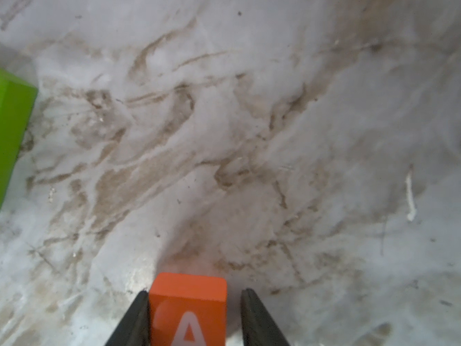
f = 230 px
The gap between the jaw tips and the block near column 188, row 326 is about 1.7 cm.
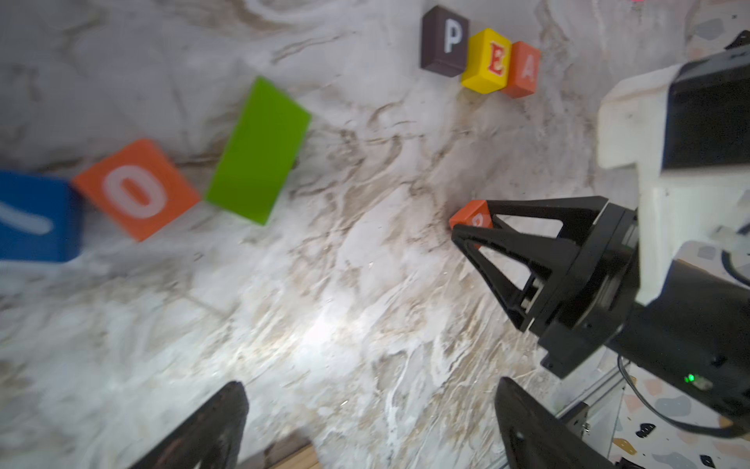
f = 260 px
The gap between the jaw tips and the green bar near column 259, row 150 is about 11.0 cm.
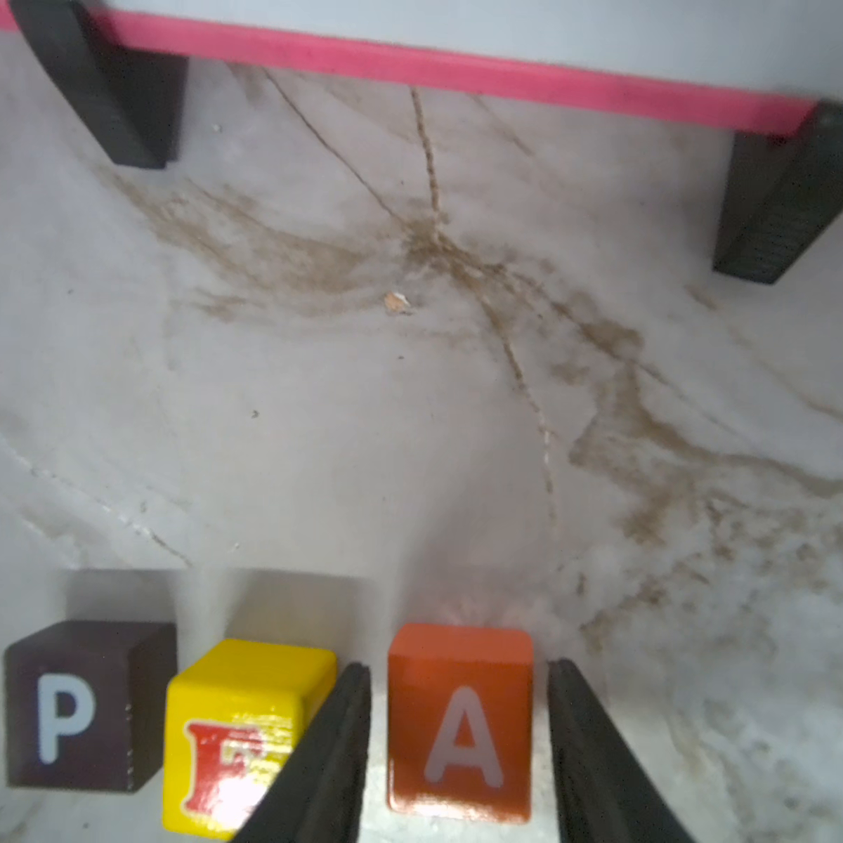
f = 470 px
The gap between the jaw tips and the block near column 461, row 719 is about 0.7 cm.
